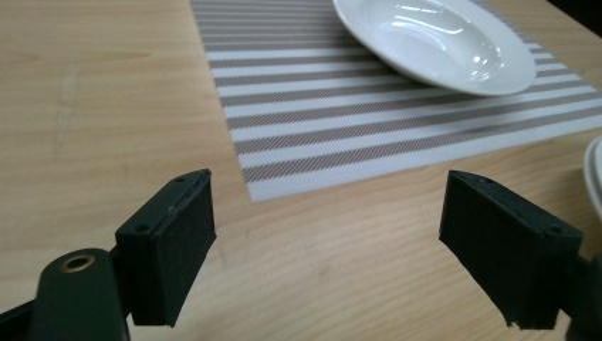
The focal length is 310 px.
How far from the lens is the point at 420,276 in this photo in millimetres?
182

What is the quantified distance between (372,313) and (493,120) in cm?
23.4

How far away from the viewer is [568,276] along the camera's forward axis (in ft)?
0.21

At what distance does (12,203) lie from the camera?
15.6 cm

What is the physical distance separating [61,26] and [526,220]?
0.32 meters

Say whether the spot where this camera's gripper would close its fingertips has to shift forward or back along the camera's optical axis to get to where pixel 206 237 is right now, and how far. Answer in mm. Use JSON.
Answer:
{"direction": "back", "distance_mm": 25}

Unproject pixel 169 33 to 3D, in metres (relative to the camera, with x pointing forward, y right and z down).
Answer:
(0.264, -0.114, -0.119)

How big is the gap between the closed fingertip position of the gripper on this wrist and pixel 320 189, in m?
0.09

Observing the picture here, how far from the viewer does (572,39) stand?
470mm

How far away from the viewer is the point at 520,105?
322 millimetres

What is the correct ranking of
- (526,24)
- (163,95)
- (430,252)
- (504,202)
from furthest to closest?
(526,24) → (163,95) → (430,252) → (504,202)

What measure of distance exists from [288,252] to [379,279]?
0.05 meters

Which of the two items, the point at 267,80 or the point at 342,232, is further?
the point at 267,80

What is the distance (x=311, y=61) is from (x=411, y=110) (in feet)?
0.33

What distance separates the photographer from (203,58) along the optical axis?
10.01 inches

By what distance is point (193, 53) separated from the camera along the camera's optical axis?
10.10 inches

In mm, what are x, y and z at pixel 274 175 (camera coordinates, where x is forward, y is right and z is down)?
(201, -17, 3)

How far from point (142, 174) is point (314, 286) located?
118 millimetres

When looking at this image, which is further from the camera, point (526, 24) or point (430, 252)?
point (526, 24)

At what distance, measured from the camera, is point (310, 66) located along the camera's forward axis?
28.1cm

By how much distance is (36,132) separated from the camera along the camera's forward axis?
0.18 m

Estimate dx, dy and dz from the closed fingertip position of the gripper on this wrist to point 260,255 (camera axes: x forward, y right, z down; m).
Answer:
(0.055, -0.032, 0.039)

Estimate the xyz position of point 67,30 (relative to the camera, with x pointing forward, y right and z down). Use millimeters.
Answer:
(239, -183, -109)

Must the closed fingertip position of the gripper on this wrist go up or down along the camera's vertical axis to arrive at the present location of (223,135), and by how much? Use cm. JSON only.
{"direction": "up", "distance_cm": 3.2}

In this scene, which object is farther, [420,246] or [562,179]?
[562,179]

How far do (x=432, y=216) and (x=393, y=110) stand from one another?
10.4 centimetres

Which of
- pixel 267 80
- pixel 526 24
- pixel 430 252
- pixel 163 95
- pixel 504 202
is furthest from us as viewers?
pixel 526 24
